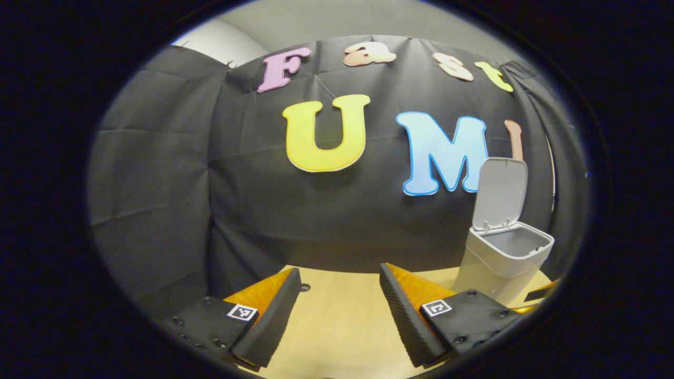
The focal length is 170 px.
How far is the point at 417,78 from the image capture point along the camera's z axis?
1.613 feet

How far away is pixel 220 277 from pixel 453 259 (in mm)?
1125

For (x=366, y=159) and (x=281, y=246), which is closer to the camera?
(x=366, y=159)

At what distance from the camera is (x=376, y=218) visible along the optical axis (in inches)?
21.64

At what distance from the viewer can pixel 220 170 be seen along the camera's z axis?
67.0 cm

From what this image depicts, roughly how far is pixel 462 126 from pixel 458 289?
621 millimetres

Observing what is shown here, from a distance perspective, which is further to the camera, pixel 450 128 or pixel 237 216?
pixel 237 216

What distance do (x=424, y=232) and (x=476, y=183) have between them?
27.9 cm

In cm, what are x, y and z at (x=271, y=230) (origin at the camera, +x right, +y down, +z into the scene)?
(-26.4, 17.2, 63.0)

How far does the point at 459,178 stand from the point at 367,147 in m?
0.348

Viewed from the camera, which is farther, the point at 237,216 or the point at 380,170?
the point at 237,216

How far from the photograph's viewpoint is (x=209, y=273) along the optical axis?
1.887ft

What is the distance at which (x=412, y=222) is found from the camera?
52.4cm

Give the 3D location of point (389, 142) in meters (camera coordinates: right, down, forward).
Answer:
(0.179, -0.195, 0.537)

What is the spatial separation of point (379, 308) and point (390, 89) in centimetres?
88.5

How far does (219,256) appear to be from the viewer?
0.674 metres

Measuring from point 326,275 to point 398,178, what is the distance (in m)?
0.502

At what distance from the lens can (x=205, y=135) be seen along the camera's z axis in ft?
2.036

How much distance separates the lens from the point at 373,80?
0.541 metres

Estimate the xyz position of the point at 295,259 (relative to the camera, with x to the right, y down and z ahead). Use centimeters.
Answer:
(-17.3, 31.6, 63.5)

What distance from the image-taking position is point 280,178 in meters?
0.611
